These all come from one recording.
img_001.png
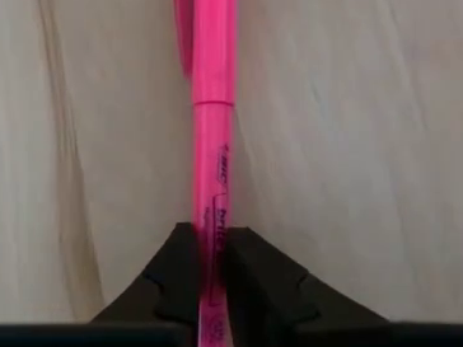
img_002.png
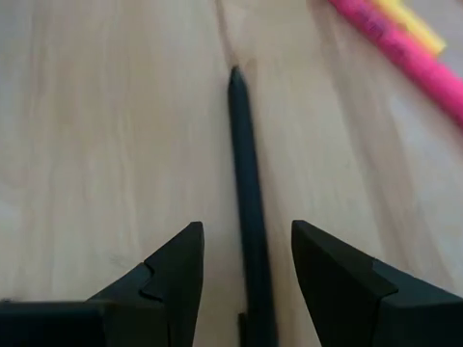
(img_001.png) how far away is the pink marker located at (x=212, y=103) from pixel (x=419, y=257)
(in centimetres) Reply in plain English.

Estimated: 6.4 cm.

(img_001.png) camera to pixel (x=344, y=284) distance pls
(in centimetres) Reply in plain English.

Depth: 11.0 cm.

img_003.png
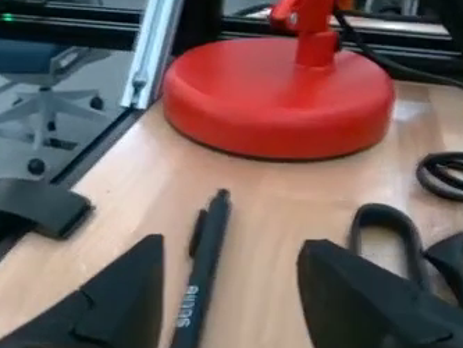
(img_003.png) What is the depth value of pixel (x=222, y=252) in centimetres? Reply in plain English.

I'd estimate 18.8 cm.

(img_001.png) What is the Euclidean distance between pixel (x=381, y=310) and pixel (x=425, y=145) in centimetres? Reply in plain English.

Looks like 4.3 cm.

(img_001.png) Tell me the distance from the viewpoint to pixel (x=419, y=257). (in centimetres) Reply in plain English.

I'd estimate 11.1 cm.

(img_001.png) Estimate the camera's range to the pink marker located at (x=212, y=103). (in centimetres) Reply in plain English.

Estimated at 10.0 cm.

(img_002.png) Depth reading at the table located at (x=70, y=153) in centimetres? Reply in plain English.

Around 12.3 cm.

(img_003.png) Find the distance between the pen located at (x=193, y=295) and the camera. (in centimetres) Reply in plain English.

15.9 cm, roughly.

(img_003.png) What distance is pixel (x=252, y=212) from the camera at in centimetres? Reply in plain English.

Around 21.1 cm.

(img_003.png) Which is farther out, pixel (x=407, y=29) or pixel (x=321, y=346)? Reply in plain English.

Pixel (x=407, y=29) is further away.

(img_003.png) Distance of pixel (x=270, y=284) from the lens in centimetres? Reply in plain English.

It's about 17.4 cm away.

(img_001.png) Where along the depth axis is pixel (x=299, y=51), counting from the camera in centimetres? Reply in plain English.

11.1 cm, roughly.

